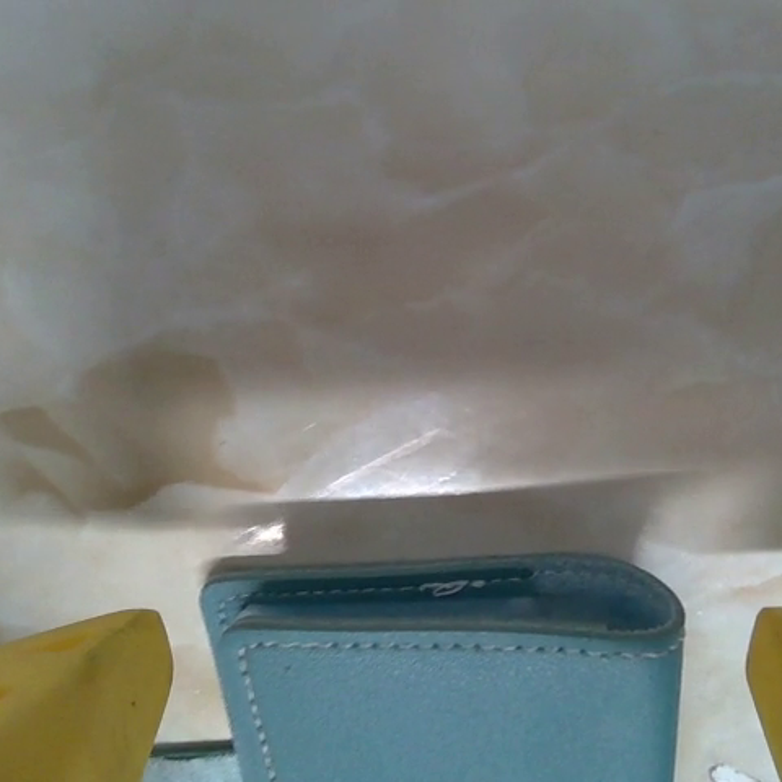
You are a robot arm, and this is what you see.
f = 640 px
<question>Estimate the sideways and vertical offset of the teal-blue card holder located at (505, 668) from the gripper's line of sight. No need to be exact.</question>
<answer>right 1 cm and down 1 cm</answer>
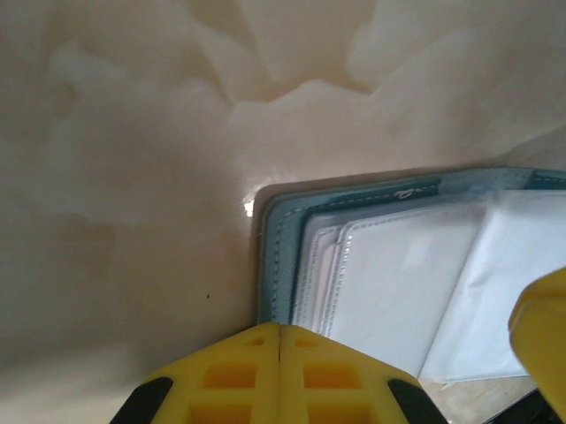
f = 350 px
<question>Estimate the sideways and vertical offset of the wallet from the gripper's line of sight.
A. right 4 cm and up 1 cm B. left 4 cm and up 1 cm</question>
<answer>A</answer>
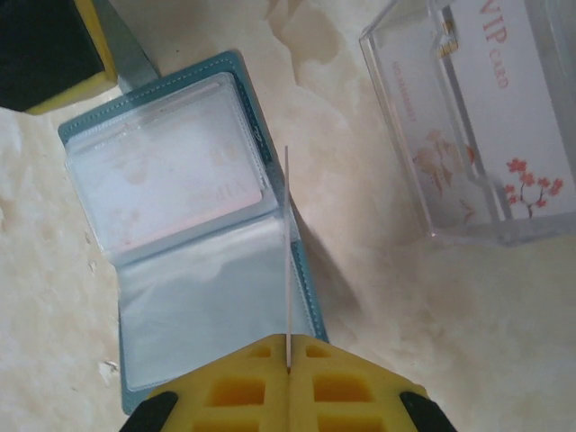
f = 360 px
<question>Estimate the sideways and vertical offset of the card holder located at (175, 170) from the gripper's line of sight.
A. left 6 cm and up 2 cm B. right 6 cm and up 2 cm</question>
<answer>A</answer>
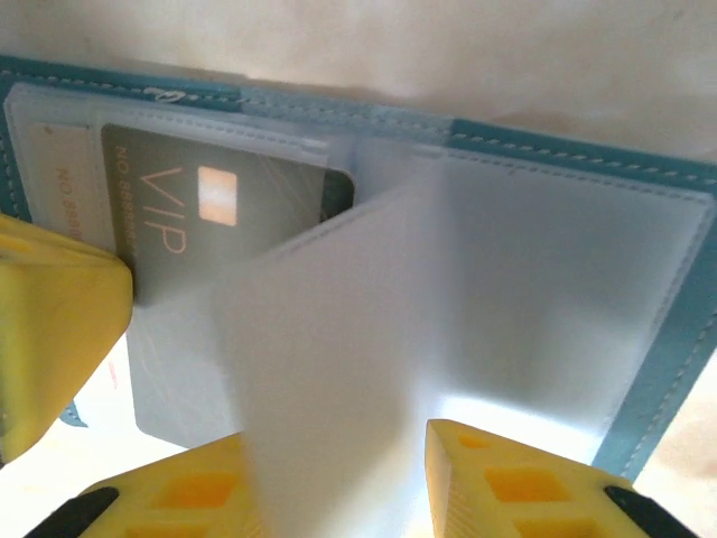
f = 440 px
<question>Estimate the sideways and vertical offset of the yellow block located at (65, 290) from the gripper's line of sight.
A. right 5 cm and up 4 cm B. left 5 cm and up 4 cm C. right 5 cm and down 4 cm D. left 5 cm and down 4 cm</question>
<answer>B</answer>
